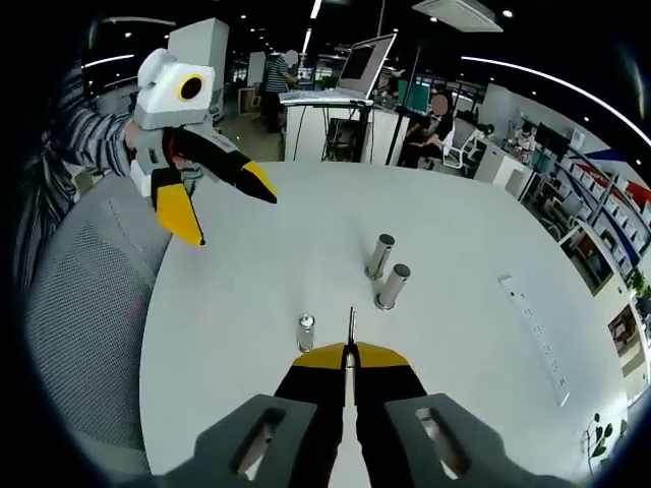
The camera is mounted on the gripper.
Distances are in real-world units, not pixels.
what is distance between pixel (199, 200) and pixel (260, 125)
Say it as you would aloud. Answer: one hundred fifty inches
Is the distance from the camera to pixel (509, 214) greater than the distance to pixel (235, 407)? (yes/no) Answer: yes
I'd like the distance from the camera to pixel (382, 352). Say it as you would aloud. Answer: four inches
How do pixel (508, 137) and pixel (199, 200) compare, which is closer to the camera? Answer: pixel (199, 200)
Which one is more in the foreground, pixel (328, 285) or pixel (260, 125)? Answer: pixel (328, 285)
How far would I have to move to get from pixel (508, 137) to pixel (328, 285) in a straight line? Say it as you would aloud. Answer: two hundred eleven inches
